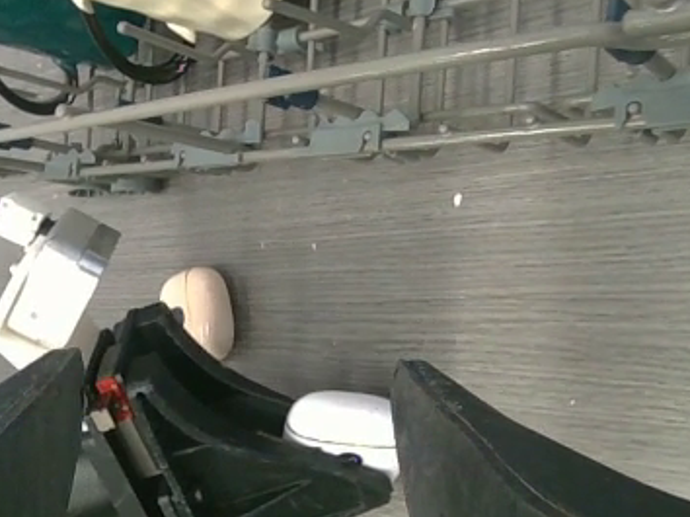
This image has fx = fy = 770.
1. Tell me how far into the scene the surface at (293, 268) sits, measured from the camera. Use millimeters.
Approximately 391 mm
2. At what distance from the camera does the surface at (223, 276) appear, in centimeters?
Approximately 42.1 cm
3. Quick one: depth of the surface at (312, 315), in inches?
Approximately 15.0 in
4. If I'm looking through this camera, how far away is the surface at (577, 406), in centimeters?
Approximately 30.4 cm
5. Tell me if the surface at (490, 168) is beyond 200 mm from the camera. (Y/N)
Y
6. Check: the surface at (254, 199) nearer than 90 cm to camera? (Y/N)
Y
